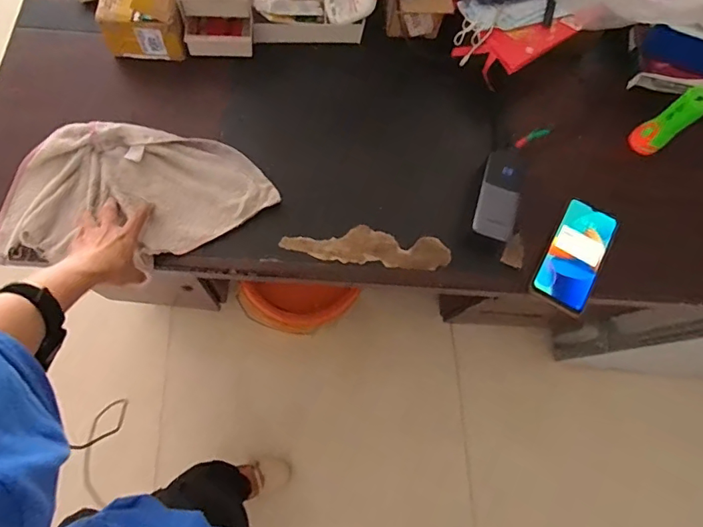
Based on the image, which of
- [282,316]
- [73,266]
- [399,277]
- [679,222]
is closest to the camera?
[73,266]

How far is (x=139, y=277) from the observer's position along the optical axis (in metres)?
0.625

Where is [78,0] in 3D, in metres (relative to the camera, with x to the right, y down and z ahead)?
(-0.467, -0.448, 0.747)

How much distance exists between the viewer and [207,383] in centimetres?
133.7

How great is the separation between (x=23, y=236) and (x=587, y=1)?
34.45 inches

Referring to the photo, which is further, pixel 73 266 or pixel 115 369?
pixel 115 369

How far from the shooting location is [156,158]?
0.678 meters

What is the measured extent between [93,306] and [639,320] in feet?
4.071

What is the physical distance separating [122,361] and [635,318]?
1.192 m

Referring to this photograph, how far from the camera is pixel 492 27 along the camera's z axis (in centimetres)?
71.3

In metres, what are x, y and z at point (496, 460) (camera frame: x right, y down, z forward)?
(0.355, 0.486, 1.340)

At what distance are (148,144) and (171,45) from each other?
16.5 centimetres

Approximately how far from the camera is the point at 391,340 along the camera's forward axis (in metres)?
1.468

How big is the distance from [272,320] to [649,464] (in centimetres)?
93.1

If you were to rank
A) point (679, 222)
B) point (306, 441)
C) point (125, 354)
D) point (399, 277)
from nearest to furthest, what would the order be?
point (399, 277) < point (679, 222) < point (125, 354) < point (306, 441)

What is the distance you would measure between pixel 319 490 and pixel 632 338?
81.6 cm

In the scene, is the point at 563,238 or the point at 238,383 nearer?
the point at 563,238

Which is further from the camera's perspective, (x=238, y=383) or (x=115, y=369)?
(x=238, y=383)

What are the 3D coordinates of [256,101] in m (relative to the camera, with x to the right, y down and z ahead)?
(-0.171, -0.289, 0.826)

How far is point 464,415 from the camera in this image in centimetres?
138.4

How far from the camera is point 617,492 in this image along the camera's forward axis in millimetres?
1269

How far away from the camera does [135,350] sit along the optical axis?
1.241 meters

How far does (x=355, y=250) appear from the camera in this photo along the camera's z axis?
69.8 centimetres
